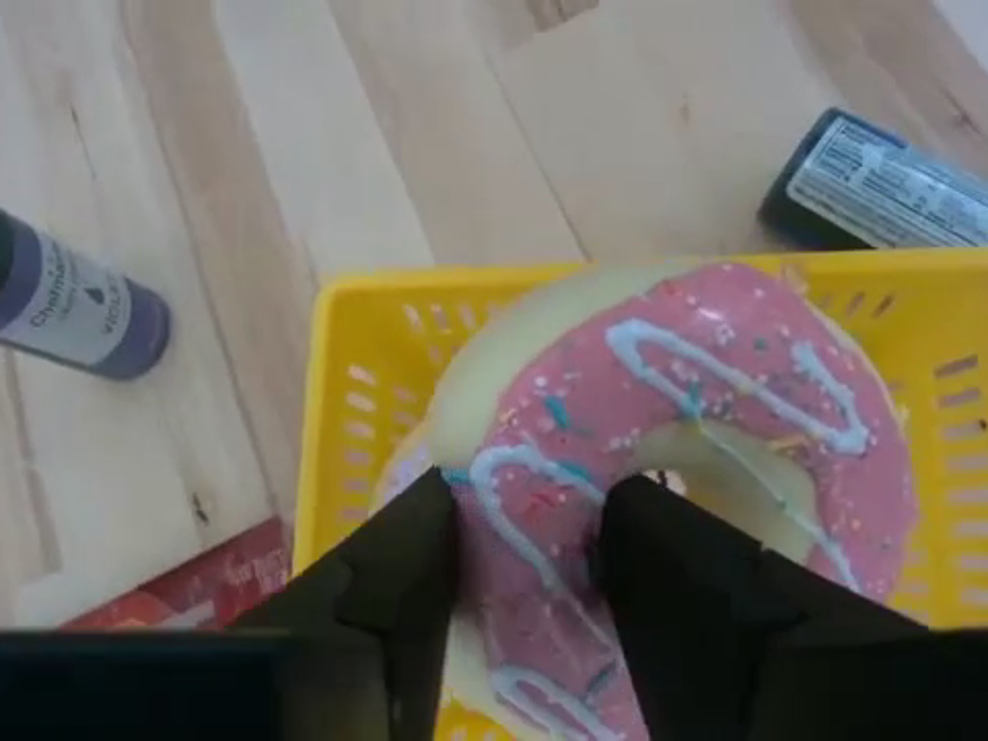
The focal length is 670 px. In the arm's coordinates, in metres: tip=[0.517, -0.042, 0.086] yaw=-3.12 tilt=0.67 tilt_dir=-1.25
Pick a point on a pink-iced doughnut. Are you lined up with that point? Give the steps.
Pink-iced doughnut: at (711, 350)
Where the gripper would land if lowered straight down: (533, 493)
Offset right in the image ≈ 0.028 m
Offset up in the image ≈ 0.016 m
Image right, in the arm's axes = (cos(yaw), sin(yaw)) = (cos(-3.12), sin(-3.12)) = (-1.000, -0.022)
Image up, in the arm's axes = (-sin(yaw), cos(yaw)) = (0.022, -1.000)
Move = offset right × image right + offset up × image up = 0.028 × (-1.000, -0.022) + 0.016 × (0.022, -1.000) = (-0.028, -0.017) m
New position = tip + move = (0.517, -0.042) + (-0.028, -0.017) = (0.489, -0.059) m
Length of the move = √((-0.028)² + (-0.017)²) = 0.033 m
Lined up (within 0.02 m)? 0.033 ≥ 0.02, so no
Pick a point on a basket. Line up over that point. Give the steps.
Basket: at (931, 307)
Where the gripper would land if lowered straight down: (533, 493)
Offset right in the image ≈ 0.082 m
Offset up in the image ≈ 0.042 m
Image right, in the arm's axes = (cos(yaw), sin(yaw)) = (cos(-3.12), sin(-3.12)) = (-1.000, -0.022)
Image up, in the arm's axes = (-sin(yaw), cos(yaw)) = (0.022, -1.000)
Move = offset right × image right + offset up × image up = 0.082 × (-1.000, -0.022) + 0.042 × (0.022, -1.000) = (-0.081, -0.044) m
New position = tip + move = (0.517, -0.042) + (-0.081, -0.044) = (0.436, -0.086) m
Length of the move = √((-0.081)² + (-0.044)²) = 0.092 m
Lined up before moving (within 0.02 m)? 0.092 ≥ 0.02, so no
